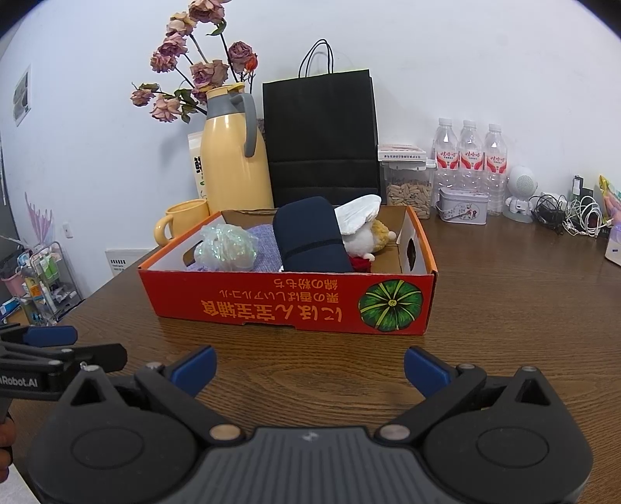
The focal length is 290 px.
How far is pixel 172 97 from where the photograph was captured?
514mm

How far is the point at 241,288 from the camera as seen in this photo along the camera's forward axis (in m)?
0.28

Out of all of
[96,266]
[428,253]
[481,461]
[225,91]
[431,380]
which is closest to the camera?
[481,461]

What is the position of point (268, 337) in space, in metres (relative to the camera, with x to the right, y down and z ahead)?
(-0.044, 0.060, 0.290)

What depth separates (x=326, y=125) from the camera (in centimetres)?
55.8

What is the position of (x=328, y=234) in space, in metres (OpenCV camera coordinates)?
(0.018, -0.048, 0.304)

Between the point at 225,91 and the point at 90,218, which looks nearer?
the point at 225,91

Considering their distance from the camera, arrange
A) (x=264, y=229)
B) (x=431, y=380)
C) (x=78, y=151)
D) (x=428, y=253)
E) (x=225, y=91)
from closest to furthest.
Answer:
(x=431, y=380)
(x=428, y=253)
(x=264, y=229)
(x=225, y=91)
(x=78, y=151)

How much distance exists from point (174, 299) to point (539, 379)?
33.6cm

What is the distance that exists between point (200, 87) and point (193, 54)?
329mm

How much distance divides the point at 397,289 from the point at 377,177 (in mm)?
407

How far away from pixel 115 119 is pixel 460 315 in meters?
1.22

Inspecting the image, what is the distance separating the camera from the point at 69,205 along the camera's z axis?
108.0 cm

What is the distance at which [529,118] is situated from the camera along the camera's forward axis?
478 millimetres

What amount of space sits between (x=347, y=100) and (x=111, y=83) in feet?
3.10

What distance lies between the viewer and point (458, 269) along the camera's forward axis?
37.8 centimetres

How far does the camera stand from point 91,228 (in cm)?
110.3

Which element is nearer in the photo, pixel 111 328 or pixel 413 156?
pixel 111 328

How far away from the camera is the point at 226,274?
0.27 meters

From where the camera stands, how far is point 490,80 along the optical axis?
469 millimetres

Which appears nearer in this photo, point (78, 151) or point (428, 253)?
point (428, 253)

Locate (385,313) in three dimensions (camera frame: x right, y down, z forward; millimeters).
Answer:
(68, 31, 262)

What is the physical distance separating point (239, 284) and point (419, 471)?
252 mm
